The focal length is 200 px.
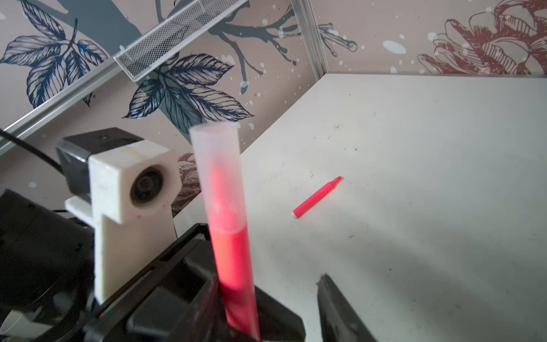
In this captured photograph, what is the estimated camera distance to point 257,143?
0.66 metres

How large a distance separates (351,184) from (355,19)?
47.7 cm

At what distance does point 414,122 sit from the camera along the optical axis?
42.0cm

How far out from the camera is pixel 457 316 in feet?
0.75

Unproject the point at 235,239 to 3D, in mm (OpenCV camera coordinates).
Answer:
(-15, 26, 79)

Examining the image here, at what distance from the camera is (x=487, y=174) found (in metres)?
0.30

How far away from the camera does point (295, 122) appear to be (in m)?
0.63

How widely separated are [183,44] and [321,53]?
48.7 cm

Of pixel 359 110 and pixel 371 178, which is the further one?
pixel 359 110

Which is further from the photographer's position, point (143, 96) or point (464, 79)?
point (143, 96)

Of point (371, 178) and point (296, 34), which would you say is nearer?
point (371, 178)

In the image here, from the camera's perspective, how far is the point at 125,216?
8.9 centimetres

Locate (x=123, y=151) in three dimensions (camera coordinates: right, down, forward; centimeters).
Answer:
(-7.0, -0.9, 9.2)

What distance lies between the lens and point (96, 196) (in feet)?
0.29

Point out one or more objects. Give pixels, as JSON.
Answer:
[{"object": "translucent pen cap", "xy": [221, 168]}]

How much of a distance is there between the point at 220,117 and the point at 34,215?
21.82 inches

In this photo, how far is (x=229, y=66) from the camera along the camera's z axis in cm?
61.4

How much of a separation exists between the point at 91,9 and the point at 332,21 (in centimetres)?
62.5
